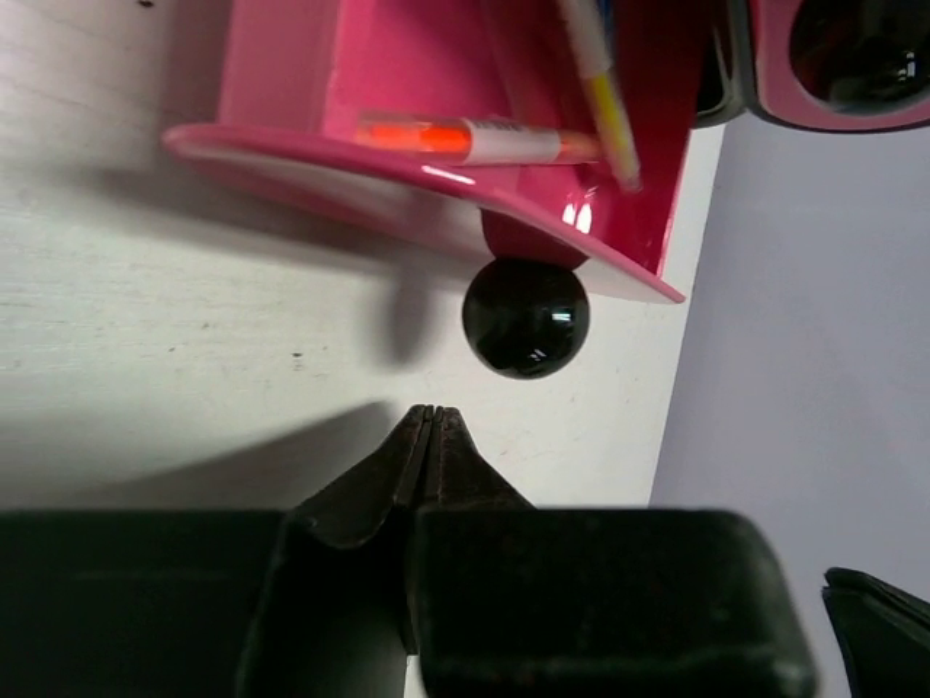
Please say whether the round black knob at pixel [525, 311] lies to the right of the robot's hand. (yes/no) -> yes
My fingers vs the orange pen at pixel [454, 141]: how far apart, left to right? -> right 0.005 m
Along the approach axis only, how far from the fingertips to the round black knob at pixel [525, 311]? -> 0.006 m
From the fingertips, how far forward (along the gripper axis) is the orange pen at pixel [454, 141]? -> 0.029 m
